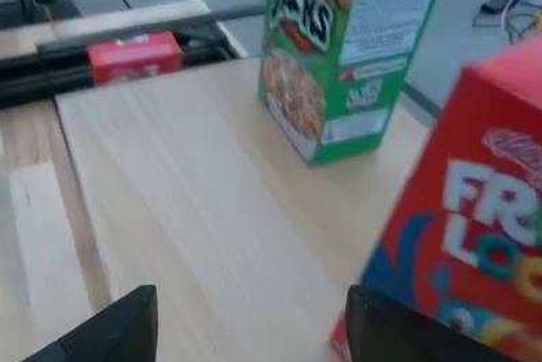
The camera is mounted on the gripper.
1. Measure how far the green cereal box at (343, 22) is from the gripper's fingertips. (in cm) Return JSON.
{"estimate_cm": 12.8}
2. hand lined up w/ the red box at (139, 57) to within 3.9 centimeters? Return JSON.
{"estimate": false}
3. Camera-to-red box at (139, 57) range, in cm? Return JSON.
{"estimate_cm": 35.6}
